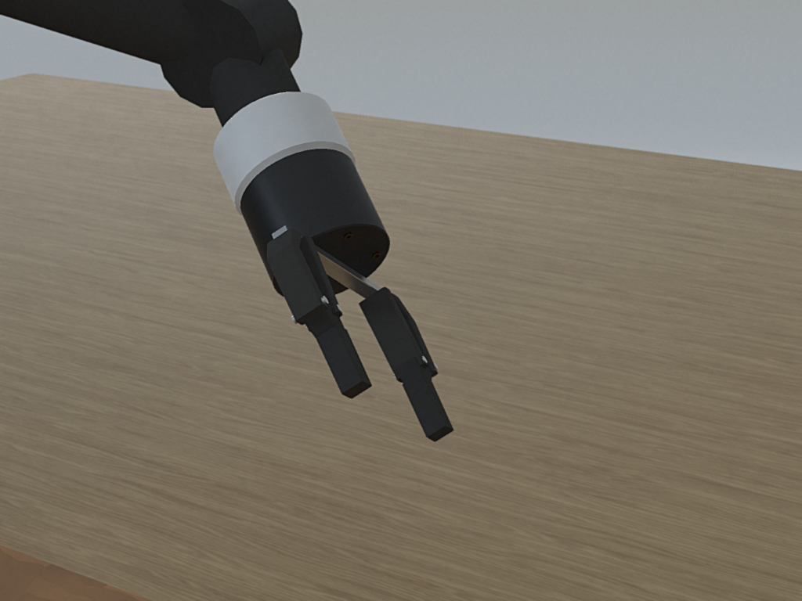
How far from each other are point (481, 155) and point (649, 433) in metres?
2.44

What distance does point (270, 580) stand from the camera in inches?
113.04

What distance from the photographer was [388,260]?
4.61 m

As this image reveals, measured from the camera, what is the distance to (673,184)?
527.3 cm

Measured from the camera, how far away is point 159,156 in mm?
5869

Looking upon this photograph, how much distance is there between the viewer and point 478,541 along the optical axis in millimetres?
2984

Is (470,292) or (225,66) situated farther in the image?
(470,292)

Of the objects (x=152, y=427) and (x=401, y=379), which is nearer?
(x=401, y=379)

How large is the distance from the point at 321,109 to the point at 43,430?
2.68m

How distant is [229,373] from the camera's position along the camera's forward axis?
3.82m

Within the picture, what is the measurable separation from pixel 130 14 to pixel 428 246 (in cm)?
375.0

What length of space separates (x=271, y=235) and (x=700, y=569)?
2060mm

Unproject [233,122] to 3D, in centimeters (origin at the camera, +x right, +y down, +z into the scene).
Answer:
(-9.5, -10.0, 96.6)

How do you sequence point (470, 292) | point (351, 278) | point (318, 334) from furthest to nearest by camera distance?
point (470, 292)
point (351, 278)
point (318, 334)

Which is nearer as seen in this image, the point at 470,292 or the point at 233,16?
the point at 233,16

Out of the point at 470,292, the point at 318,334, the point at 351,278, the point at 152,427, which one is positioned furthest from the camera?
the point at 470,292

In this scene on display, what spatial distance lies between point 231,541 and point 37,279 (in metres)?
1.74

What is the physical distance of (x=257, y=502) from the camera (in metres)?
3.17

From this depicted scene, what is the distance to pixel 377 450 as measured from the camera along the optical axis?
133.07 inches

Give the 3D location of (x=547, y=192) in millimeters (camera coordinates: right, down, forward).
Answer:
(447, -328, 5226)

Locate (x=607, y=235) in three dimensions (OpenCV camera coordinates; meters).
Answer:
(0.573, -0.179, 4.759)

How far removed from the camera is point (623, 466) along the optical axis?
3.27 metres

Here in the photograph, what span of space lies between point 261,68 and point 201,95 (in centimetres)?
4.3
